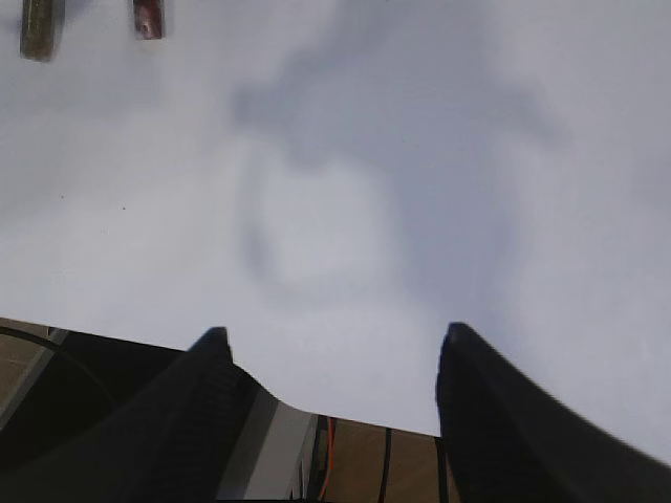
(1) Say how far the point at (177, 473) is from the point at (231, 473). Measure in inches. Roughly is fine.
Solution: 24 inches
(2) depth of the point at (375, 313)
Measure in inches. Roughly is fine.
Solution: 12 inches
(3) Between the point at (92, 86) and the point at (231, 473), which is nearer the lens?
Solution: the point at (92, 86)
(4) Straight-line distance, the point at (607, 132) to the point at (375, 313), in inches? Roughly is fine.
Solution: 7 inches
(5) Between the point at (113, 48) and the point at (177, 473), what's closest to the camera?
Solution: the point at (177, 473)
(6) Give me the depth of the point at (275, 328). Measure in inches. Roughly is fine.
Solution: 13 inches
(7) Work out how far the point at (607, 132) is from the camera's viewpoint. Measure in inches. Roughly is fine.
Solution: 12 inches
